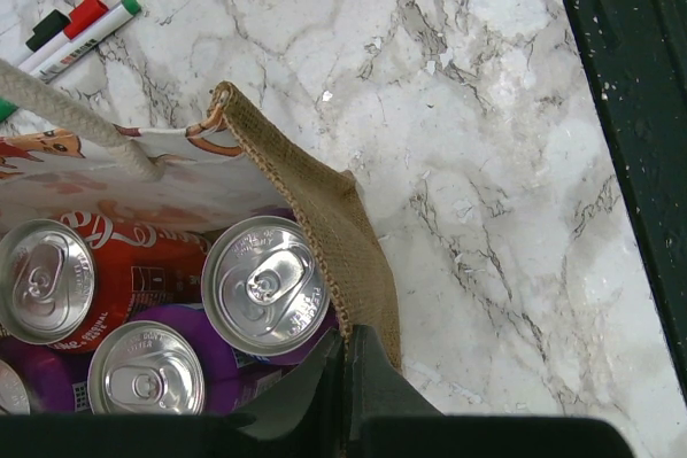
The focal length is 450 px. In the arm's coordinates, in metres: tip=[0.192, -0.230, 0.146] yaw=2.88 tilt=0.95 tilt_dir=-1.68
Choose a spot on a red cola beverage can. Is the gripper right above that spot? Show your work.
Red cola beverage can: at (80, 272)
Spot straight below the gripper: (398, 325)
Gap right in the picture ≈ -0.120 m
Gap up in the picture ≈ 0.026 m
Picture right, in the arm's axes = (cos(yaw), sin(yaw)) = (cos(2.88), sin(2.88)) = (-0.966, 0.259)
Picture up, in the arm's axes = (-sin(yaw), cos(yaw)) = (-0.259, -0.966)
Move = gap right × picture right + gap up × picture up = -0.120 × (-0.966, 0.259) + 0.026 × (-0.259, -0.966) = (0.109, -0.056) m
Target = tip + move = (0.192, -0.230) + (0.109, -0.056) = (0.301, -0.286) m
Length of the move = √(0.109² + (-0.056)²) = 0.123 m
Lined up (within 0.02 m)? 0.123 ≥ 0.02, so no
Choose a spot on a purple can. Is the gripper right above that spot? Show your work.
Purple can: at (41, 379)
Spot straight below the gripper: (398, 325)
Gap right in the picture ≈ -0.146 m
Gap up in the picture ≈ -0.020 m
Picture right, in the arm's axes = (cos(yaw), sin(yaw)) = (cos(2.88), sin(2.88)) = (-0.966, 0.259)
Picture up, in the arm's axes = (-sin(yaw), cos(yaw)) = (-0.259, -0.966)
Move = gap right × picture right + gap up × picture up = -0.146 × (-0.966, 0.259) + (-0.020) × (-0.259, -0.966) = (0.146, -0.018) m
Target = tip + move = (0.192, -0.230) + (0.146, -0.018) = (0.338, -0.248) m
Length of the move = √(0.146² + (-0.018)²) = 0.147 m
Lined up (within 0.02 m)? 0.147 ≥ 0.02, so no
